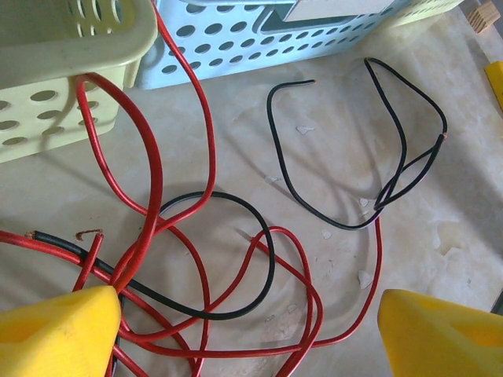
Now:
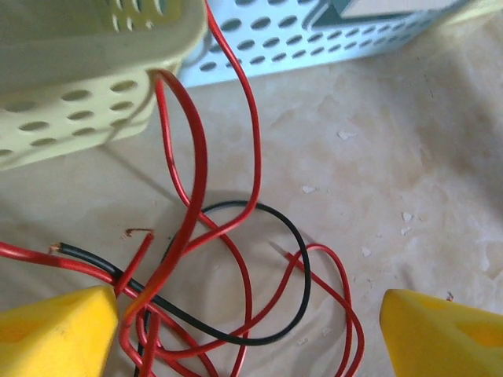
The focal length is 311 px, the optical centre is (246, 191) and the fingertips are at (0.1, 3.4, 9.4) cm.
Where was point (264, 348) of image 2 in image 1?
[233, 324]
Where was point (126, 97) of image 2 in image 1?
[91, 97]
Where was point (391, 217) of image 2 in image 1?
[348, 203]
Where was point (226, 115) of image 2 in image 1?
[190, 114]
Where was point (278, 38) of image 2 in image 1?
[233, 42]
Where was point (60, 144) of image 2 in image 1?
[32, 143]
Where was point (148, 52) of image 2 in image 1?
[105, 55]
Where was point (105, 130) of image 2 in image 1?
[74, 129]
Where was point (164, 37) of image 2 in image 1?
[120, 42]
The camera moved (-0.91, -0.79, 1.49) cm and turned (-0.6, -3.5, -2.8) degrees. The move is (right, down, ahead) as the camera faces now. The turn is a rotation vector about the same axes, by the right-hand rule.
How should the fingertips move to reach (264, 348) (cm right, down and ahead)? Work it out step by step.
In image 1: (233, 324)
Lens distortion: small
Without the rotation = (233, 324) rotated by (0.6, 3.5, 2.8) degrees = (246, 320)
Shift in y = 320 - 348 = -28 px
Pixels from centre = 320 - 191 = 129 px
Depth = (focal length × move down - pixels from centre × move ahead) / shift = (311 × (-0.79) - 129 × 1.49) / (-28) = (-245.69 - 192.21) / (-28) = -437.9 / (-28) = 15.6 cm
Right of the camera = (x - centre x) × depth / focal length = (264 - 246) × 15.6 / 311 = 0.9 cm
Down from the camera = (y - centre y) × depth / focal length = (348 - 191) × 15.6 / 311 = 7.9 cm
Offset = (right, down, depth) - fingertips = (0.9, 7.9, 15.6) - (0.1, 3.4, 9.4) = (0.8, 4.5, 6.2) cm
Between the fingers? no
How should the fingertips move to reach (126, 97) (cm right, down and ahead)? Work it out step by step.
In image 1: (91, 97)
Lens distortion: small
Without the rotation = (91, 97) rotated by (0.6, 3.5, 2.8) degrees = (118, 89)
Shift in x = 118 - 126 = -8 px, too small to triangulate
Depth ≈ 10.9 cm
Right of the camera = (x - centre x) × depth / focal length = (126 - 246) × 10.9 / 311 = -4.2 cm
Down from the camera = (y - centre y) × depth / focal length = (97 - 191) × 10.9 / 311 = -3.3 cm
Offset = (right, down, depth) - fingertips = (-4.2, -3.3, 10.9) - (0.1, 3.4, 9.4) = (-4.3, -6.7, 1.5) cm
Between the fingers? no
